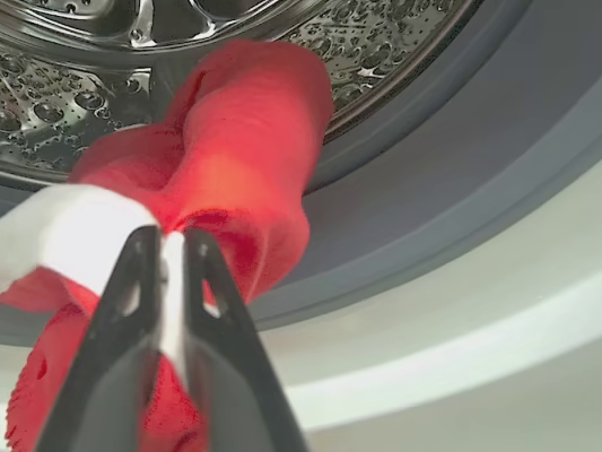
Input: camera-to-spot at <542, 342> minus camera-to-spot at <311, 278>?
(A) 28 millimetres (B) 8 millimetres (C) 15 millimetres (D) 55 millimetres
Output: D
Input: Determine whether the spot at <487, 258> is located at a distance greater than 300 millimetres from the camera.
(A) Yes (B) No
Output: B
Input: Check whether the spot at <408, 276> lies at a greater depth than the spot at <476, 374>.
(A) No (B) Yes
Output: A
Input: I want to know how far the spot at <464, 163> is from the camera.
(A) 138 millimetres (B) 199 millimetres (C) 95 millimetres
Output: B
Input: Work out how far the spot at <542, 342> is from the spot at <477, 219>.
(A) 207 millimetres (B) 414 millimetres (C) 52 millimetres (D) 103 millimetres
Output: D
